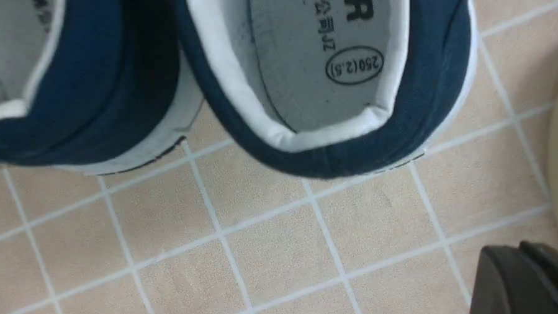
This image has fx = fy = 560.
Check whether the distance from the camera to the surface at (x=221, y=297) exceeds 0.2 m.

yes

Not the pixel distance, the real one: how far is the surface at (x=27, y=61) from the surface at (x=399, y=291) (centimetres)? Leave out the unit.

17.6

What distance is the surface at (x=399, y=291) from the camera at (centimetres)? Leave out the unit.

25.1

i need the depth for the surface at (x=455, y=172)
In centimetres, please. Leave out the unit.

24.5

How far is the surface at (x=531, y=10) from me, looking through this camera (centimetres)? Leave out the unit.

23.7

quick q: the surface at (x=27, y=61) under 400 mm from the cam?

yes

